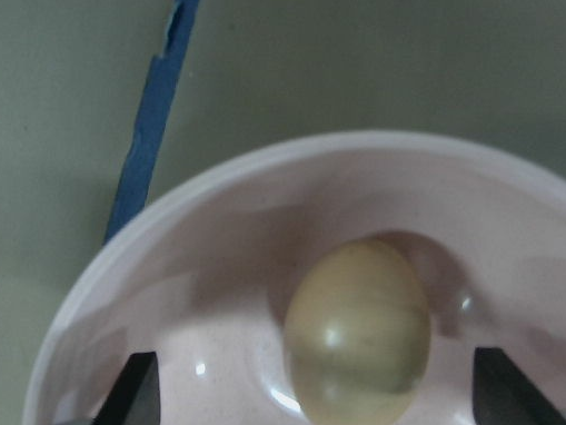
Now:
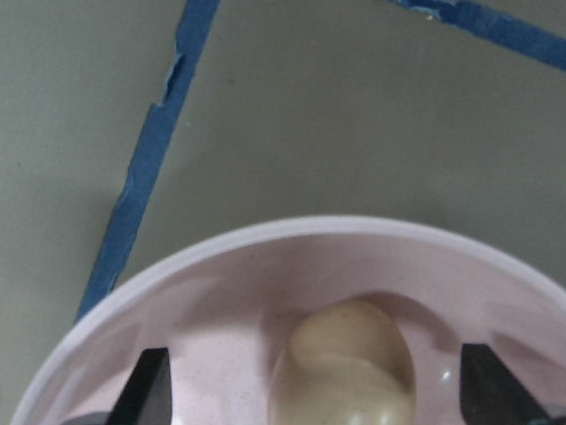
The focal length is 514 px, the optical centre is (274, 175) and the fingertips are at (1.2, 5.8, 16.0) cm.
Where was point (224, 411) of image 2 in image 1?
[247, 363]
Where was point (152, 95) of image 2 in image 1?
[153, 46]
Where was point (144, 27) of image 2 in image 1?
out of view
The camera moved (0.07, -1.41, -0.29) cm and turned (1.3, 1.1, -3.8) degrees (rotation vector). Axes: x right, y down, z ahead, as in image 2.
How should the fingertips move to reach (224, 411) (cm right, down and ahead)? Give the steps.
In image 1: (247, 363)
Lens distortion: small
Corrected for the turn = (247, 363) rotated by (-1.3, -1.1, 3.8) degrees = (224, 374)
Parallax in y = 374 - 411 = -37 px
Pixels from centre = 374 - 175 = 199 px
Depth = (focal length × move down - pixels from centre × move ahead) / parallax = (514 × (-1.41) - 199 × (-0.29)) / (-37) = (-724.74 - (-57.71)) / (-37) = -667.03 / (-37) = 18.0 cm
Right of the camera = (x - centre x) × depth / focal length = (224 - 274) × 18.0 / 514 = -1.8 cm
Down from the camera = (y - centre y) × depth / focal length = (411 - 175) × 18.0 / 514 = 8.3 cm
From the fingertips = (right, down, depth) - fingertips = (-1.8, 8.3, 18.0) - (1.2, 5.8, 16.0) = (-3.0, 2.5, 2.0) cm
Is that point where the fingertips would close? no
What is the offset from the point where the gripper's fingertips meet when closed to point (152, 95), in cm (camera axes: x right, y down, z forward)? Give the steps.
In image 1: (153, 46)
Lens distortion: small
Corrected for the turn = (153, 46) rotated by (-1.3, -1.1, 3.8) degrees = (152, 50)
Parallax in y = 50 - 95 = -45 px
Pixels from centre = 50 - 175 = -125 px
Depth = (focal length × move down - pixels from centre × move ahead) / parallax = (514 × (-1.41) - (-125) × (-0.29)) / (-45) = (-724.74 - 36.25) / (-45) = -760.99 / (-45) = 16.9 cm
Right of the camera = (x - centre x) × depth / focal length = (152 - 274) × 16.9 / 514 = -4.0 cm
Down from the camera = (y - centre y) × depth / focal length = (95 - 175) × 16.9 / 514 = -2.6 cm
From the fingertips = (right, down, depth) - fingertips = (-4.0, -2.6, 16.9) - (1.2, 5.8, 16.0) = (-5.2, -8.4, 0.9) cm
Is that point where the fingertips would close? no
